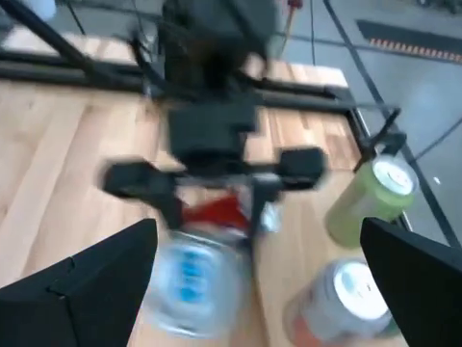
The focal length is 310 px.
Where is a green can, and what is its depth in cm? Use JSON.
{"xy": [377, 196], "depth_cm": 33.5}
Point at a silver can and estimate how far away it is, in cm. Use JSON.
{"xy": [337, 312], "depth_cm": 24.9}
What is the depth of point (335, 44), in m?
2.729
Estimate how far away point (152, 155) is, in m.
0.516
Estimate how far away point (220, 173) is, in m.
0.258
